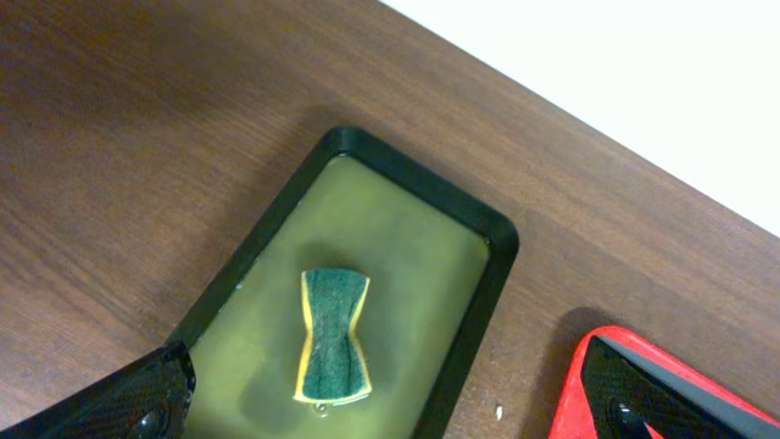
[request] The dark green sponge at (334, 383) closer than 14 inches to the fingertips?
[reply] Yes
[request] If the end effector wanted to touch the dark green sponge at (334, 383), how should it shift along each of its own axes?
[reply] 1.5 inches to the left; 5.9 inches down; 4.9 inches forward
